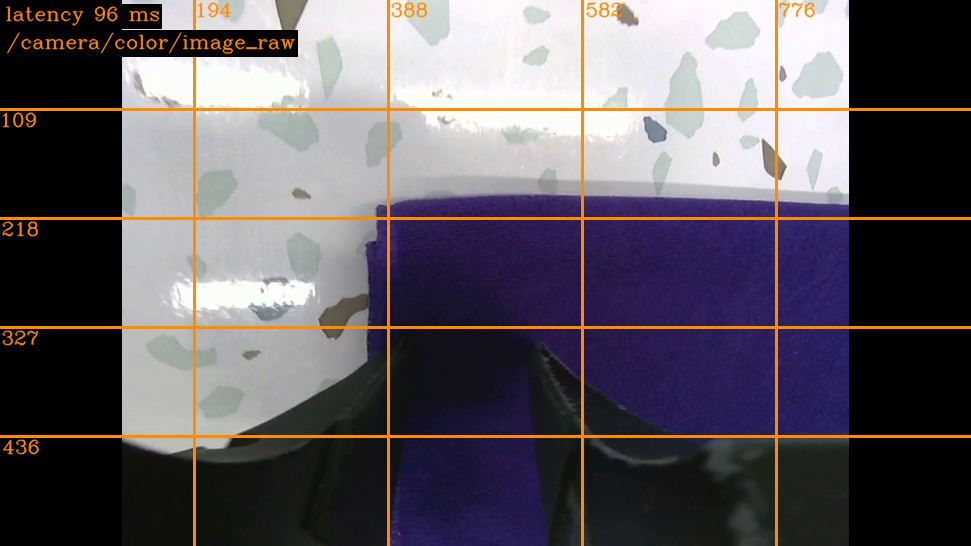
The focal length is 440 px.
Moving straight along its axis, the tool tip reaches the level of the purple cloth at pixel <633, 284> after 20mm.
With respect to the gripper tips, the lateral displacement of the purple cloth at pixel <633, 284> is 58mm to the right.
